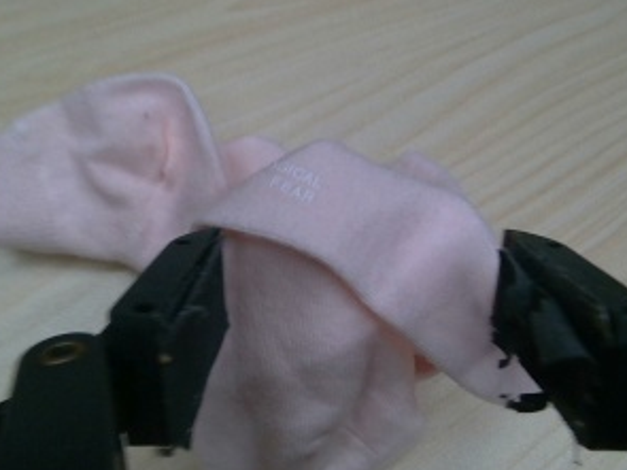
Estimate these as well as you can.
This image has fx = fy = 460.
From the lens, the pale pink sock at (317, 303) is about 9.4 cm away.
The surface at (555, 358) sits 7.0 cm from the camera.
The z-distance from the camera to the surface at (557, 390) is 7.3 cm.
